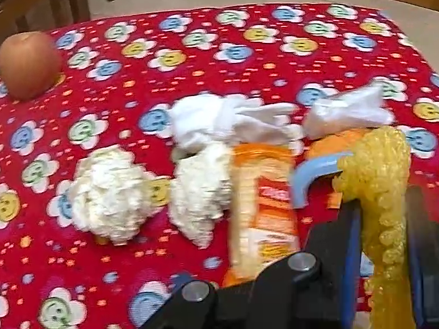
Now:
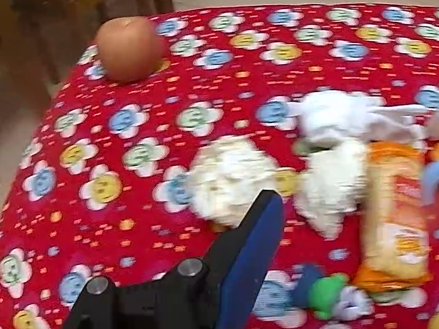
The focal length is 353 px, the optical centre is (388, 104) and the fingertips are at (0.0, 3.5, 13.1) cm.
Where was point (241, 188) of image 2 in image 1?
[109, 198]
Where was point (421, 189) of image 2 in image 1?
[289, 191]
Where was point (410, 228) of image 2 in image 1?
[276, 232]
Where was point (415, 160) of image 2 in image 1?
[287, 161]
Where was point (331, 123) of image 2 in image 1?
[199, 127]
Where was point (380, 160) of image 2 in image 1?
[246, 163]
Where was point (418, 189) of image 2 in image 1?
[285, 191]
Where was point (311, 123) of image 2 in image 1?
[181, 128]
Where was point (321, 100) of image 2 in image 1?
[193, 105]
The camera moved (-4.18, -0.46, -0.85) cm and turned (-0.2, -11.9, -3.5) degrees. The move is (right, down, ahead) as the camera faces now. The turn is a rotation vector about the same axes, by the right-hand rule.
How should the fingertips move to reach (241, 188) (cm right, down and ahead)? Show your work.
Same point in image 1: (109, 198)
Lens distortion: too large to triangulate
Estimated depth: about 18.5 cm
Right of the camera: about -8.4 cm
Down from the camera: about 4.8 cm
From the fingertips = (right, down, depth) - fingertips = (-8.4, 4.8, 18.5) - (0.0, 3.5, 13.1) = (-8.4, 1.3, 5.4) cm
Is that point where the fingertips would close? no
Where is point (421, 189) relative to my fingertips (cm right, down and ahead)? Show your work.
Same point in image 1: (289, 191)
Lens distortion: too large to triangulate
Estimated depth: about 22.5 cm
Right of the camera = (x - centre x) * depth / focal length = (421 - 388) * 22.5 / 353 = 2.1 cm
Down from the camera = (y - centre y) * depth / focal length = (189 - 104) * 22.5 / 353 = 5.4 cm
From the fingertips = (right, down, depth) - fingertips = (2.1, 5.4, 22.5) - (0.0, 3.5, 13.1) = (2.1, 1.9, 9.4) cm
Is that point where the fingertips would close? no
